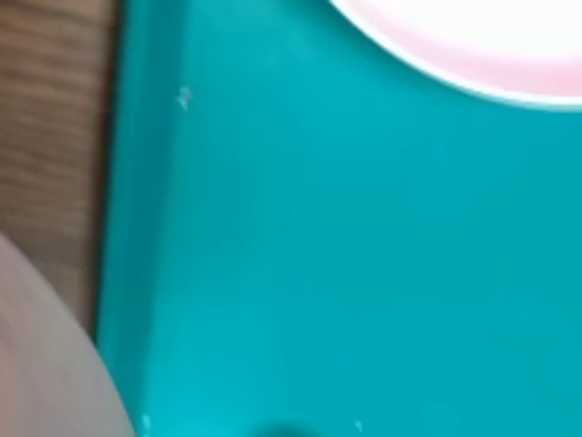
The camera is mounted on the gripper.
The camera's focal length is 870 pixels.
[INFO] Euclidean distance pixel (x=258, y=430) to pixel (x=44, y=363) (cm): 19.0
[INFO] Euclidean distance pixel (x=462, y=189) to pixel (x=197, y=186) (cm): 7.6
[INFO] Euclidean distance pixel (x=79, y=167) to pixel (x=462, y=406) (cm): 14.0
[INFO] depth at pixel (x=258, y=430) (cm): 26.7
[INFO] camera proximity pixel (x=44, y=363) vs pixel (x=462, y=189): pixel (x=44, y=363)
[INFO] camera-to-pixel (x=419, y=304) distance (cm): 26.7
